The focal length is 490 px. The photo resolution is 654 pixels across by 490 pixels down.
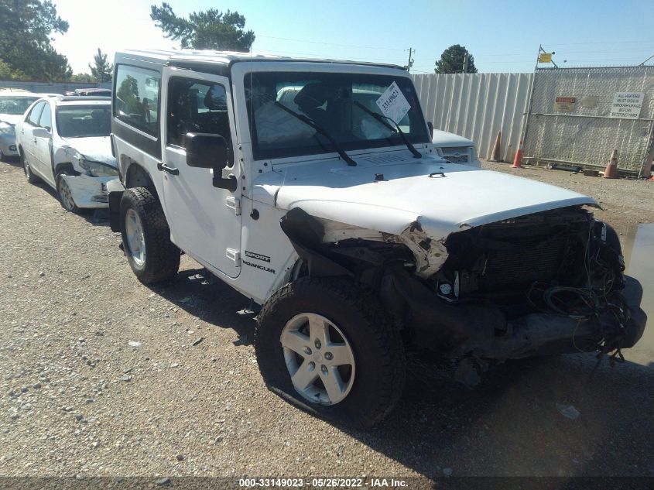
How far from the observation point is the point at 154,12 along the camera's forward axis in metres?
44.0

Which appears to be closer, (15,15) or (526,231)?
(526,231)

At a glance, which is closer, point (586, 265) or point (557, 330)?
point (557, 330)

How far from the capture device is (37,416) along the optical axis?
9.70 feet

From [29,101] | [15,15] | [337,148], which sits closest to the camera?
[337,148]

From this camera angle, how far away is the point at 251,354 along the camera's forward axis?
145 inches

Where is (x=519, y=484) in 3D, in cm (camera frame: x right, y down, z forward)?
(98, 122, 249)

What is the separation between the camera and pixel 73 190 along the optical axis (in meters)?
7.01

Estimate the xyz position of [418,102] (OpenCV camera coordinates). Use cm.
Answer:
(81, -126, 436)

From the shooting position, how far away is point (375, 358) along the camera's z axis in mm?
2566

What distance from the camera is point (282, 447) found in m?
2.75

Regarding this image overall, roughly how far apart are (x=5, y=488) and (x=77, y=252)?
3805 millimetres

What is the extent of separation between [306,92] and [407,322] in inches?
77.1

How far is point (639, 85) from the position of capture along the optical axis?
11117 mm

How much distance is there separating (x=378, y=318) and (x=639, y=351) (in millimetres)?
2572

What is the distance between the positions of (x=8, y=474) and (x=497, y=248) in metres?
2.81

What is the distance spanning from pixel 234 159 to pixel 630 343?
2638mm

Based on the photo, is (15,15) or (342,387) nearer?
(342,387)

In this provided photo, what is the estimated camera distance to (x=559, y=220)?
2916 mm

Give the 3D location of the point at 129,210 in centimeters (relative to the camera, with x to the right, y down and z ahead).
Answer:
(-195, -34, 485)

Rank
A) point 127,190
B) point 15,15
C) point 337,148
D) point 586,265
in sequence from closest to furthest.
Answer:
point 586,265 → point 337,148 → point 127,190 → point 15,15

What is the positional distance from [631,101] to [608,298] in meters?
10.4

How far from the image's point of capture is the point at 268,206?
306 cm
